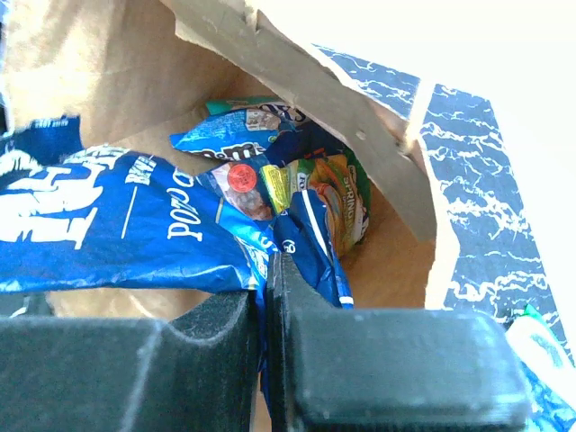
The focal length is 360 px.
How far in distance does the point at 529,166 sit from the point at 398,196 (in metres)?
0.662

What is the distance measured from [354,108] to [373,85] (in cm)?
49.6

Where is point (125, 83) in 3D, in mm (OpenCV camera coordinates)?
(-112, -94, 242)

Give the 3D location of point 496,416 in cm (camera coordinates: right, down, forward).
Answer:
(1.7, 1.6, 2.9)

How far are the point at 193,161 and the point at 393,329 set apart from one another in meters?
0.374

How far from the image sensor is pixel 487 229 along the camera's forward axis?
0.577 metres

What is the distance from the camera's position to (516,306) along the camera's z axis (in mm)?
540

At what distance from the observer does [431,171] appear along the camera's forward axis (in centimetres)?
12.4

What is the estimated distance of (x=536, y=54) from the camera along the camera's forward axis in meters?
0.648

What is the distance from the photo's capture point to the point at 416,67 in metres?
0.650

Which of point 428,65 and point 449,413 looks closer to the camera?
point 449,413

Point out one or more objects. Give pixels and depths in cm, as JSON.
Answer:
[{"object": "crumpled glossy blue foil packet", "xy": [118, 226], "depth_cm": 10.8}, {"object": "tall brown kraft paper bag", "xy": [315, 81], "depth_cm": 13.4}]

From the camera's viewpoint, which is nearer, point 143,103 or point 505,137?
point 143,103

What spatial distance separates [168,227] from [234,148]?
240 millimetres

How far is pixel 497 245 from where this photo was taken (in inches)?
22.52

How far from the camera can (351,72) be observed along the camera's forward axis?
0.570 metres

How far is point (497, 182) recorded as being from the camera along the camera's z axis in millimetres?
634

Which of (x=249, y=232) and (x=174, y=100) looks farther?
(x=174, y=100)
